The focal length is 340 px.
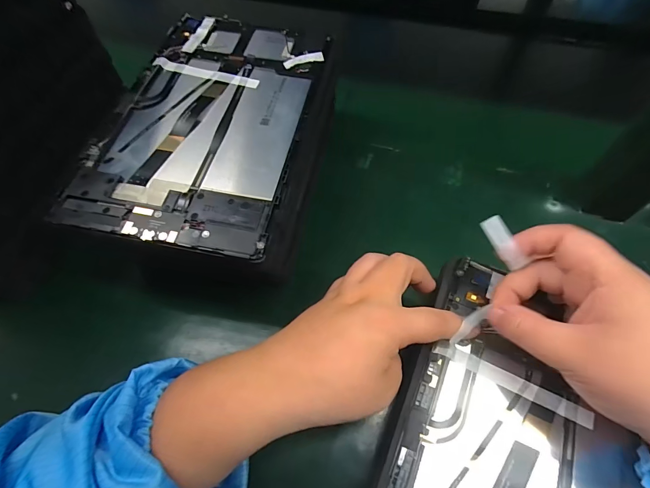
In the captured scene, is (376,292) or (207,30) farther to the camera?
(207,30)

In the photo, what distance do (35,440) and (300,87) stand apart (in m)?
0.292

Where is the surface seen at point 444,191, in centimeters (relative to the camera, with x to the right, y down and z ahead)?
(12.3, -5.4, 35.2)

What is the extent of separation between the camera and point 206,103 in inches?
10.83

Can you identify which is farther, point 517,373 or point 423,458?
point 517,373

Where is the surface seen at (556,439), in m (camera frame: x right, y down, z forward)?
(0.133, 0.113, 0.198)

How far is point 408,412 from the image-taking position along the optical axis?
0.208m

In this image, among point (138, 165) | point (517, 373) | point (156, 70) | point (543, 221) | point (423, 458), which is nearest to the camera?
point (423, 458)

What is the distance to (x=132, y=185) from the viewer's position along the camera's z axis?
9.32 inches

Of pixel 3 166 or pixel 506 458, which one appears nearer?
pixel 506 458

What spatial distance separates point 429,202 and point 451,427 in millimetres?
209

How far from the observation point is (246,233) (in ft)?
0.711

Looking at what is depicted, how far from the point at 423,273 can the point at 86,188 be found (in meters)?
0.236

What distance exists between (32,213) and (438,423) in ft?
1.210

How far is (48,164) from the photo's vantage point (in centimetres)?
31.7

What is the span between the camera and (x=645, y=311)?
159 mm

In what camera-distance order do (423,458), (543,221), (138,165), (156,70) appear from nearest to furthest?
(423,458) < (138,165) < (156,70) < (543,221)

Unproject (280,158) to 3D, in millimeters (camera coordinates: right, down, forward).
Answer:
(-32, -62, 245)

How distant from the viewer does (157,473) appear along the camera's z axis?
0.162 metres

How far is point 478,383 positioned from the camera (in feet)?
0.708

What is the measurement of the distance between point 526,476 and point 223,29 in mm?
414

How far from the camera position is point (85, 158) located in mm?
239

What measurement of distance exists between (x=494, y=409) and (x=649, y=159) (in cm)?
22.7
